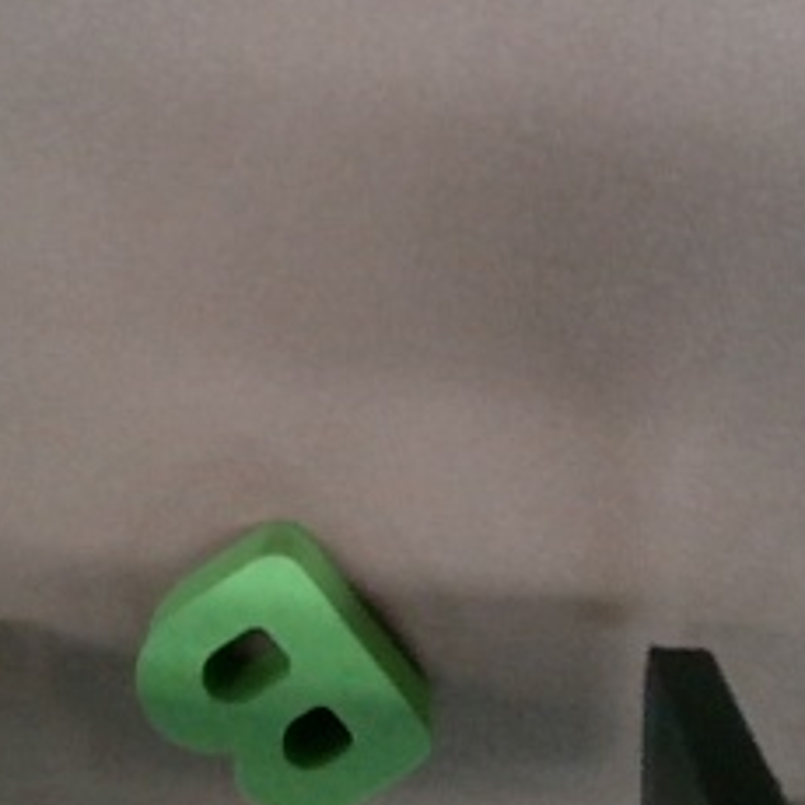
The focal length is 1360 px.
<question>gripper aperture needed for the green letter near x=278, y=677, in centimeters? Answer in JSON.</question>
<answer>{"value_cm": 3.3}</answer>
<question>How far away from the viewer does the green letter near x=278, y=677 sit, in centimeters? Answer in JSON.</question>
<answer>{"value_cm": 15.1}</answer>
